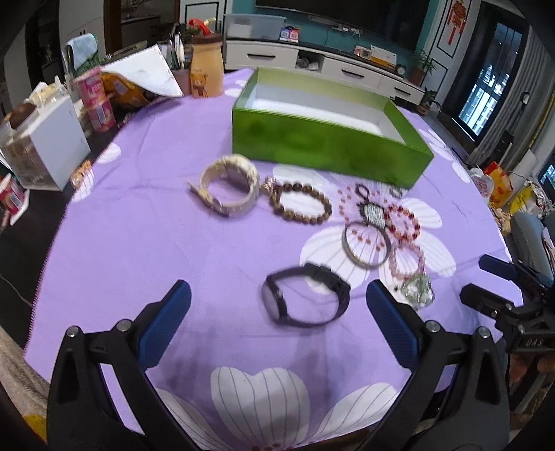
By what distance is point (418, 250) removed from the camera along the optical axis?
224 mm

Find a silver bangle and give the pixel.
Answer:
(365, 247)

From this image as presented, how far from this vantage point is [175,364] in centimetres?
12.7

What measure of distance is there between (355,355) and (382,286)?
0.10m

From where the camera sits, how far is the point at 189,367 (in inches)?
5.05

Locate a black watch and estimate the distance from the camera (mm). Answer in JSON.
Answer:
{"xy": [304, 300], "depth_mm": 177}

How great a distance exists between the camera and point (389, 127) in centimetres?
35.3

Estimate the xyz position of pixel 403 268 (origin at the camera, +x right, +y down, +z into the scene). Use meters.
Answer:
(0.144, 0.055, 0.208)

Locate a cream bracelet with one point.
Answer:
[231, 189]

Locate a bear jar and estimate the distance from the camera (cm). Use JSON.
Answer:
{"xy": [206, 67], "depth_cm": 32.0}

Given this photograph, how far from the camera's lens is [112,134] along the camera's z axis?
28.0 cm

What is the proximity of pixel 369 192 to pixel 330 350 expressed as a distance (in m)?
0.21

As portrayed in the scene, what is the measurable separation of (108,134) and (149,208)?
238mm

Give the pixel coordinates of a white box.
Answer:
(52, 146)

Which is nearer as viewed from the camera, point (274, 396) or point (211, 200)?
point (274, 396)

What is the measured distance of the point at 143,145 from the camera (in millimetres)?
264

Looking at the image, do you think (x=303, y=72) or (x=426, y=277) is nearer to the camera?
(x=426, y=277)

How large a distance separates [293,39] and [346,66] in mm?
533

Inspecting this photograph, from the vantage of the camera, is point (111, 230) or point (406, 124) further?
point (406, 124)

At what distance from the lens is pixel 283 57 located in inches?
55.77

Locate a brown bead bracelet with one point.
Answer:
[300, 202]

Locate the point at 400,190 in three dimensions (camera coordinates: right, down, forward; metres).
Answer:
(0.187, -0.045, 0.283)

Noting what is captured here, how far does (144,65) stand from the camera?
29.9cm
